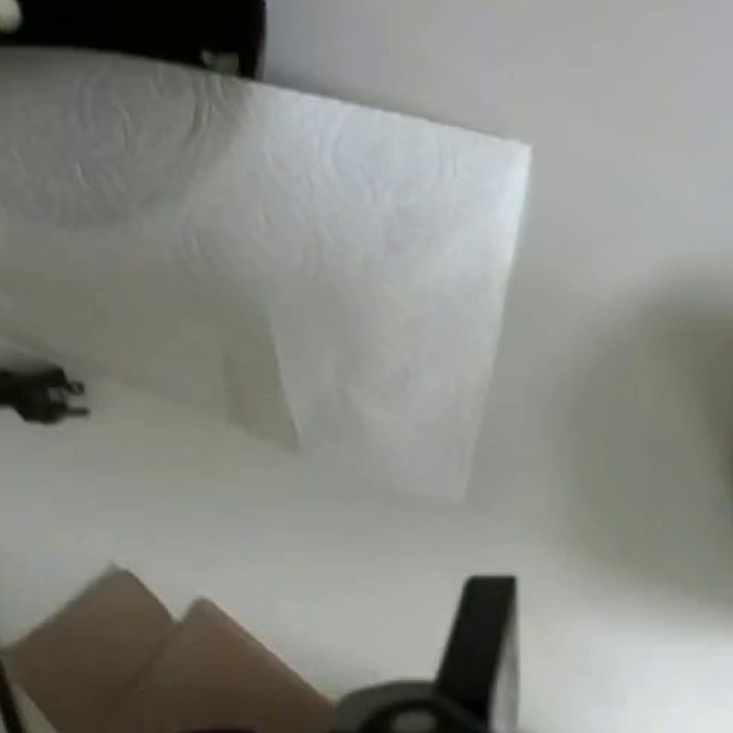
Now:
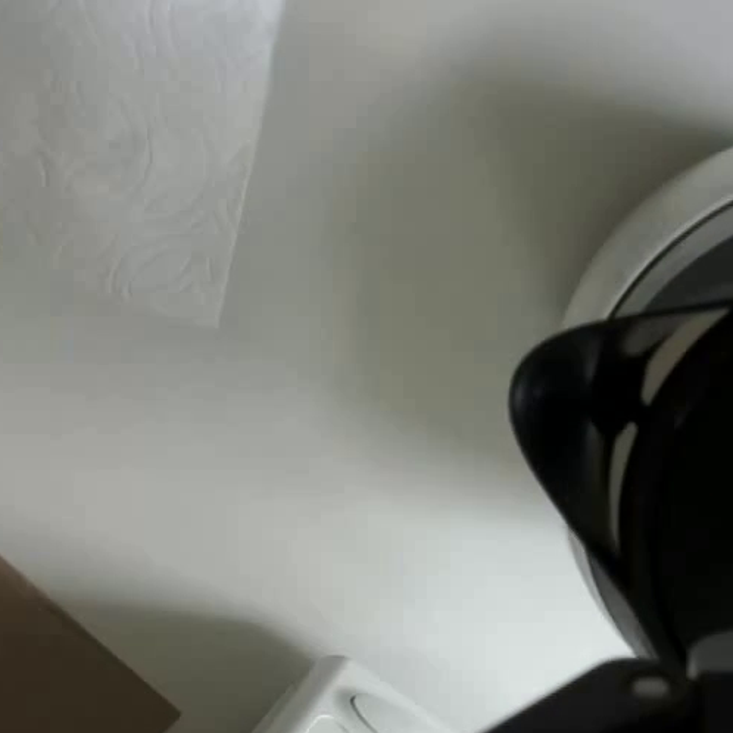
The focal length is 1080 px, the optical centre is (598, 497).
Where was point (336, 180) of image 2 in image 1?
[555, 390]
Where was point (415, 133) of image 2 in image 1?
[615, 353]
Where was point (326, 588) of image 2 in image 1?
[549, 694]
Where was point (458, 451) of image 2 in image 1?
[653, 586]
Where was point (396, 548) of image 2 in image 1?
[604, 662]
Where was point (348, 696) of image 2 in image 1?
out of view
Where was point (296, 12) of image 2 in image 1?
[524, 271]
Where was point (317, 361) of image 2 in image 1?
[541, 524]
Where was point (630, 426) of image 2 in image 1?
out of view
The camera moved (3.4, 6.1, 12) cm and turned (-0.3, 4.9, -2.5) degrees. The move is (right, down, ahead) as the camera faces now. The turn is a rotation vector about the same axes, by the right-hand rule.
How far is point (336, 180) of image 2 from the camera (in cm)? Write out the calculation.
Match in image 1: (555, 390)
Lens distortion: small
With the camera's turn undone = (555, 390) rotated by (0.3, -4.9, 2.5) degrees = (467, 380)
Shift in y = 380 - 180 = 200 px
Pixels from centre = 380 - 497 = -117 px
Depth = (focal length * move down - pixels from centre * move ahead) / shift = (1080 * 6.1 - (-117) * 12) / 200 = (6588 - (-1404)) / 200 = 7992 / 200 = 40.0 cm
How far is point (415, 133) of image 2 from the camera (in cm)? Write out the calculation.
Match in image 1: (615, 353)
Lens distortion: small
With the camera's turn undone = (615, 353) rotated by (0.3, -4.9, 2.5) degrees = (529, 346)
Shift in y = 346 - 133 = 213 px
Pixels from centre = 346 - 497 = -151 px
Depth = (focal length * move down - pixels from centre * move ahead) / shift = (1080 * 6.1 - (-151) * 12) / 213 = (6588 - (-1812)) / 213 = 8400 / 213 = 39.4 cm
